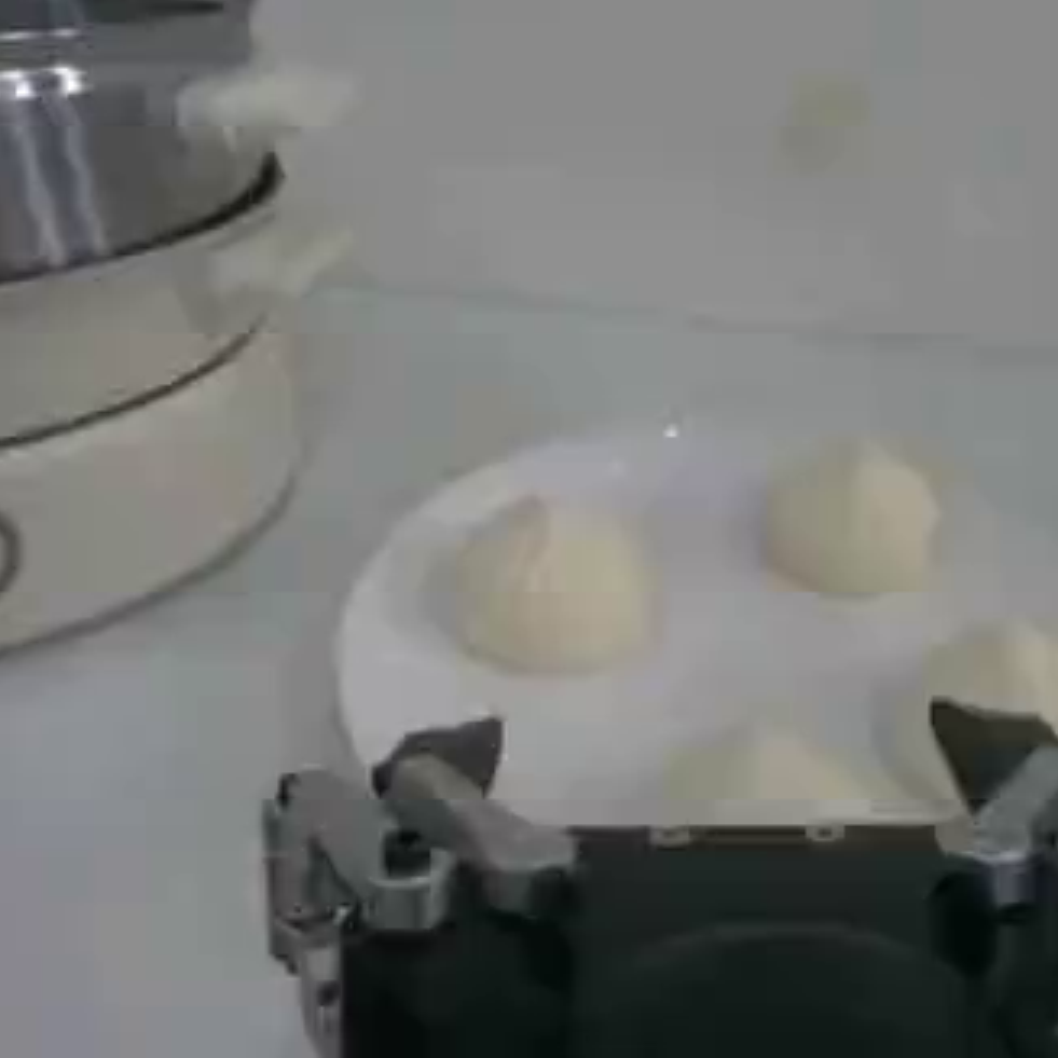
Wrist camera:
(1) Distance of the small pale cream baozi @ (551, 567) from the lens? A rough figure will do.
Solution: 17 in
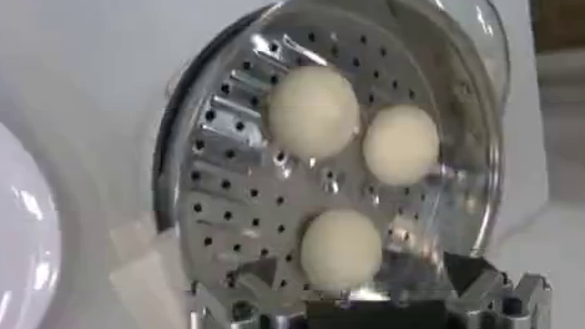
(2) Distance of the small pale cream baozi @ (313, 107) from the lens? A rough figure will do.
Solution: 12 in
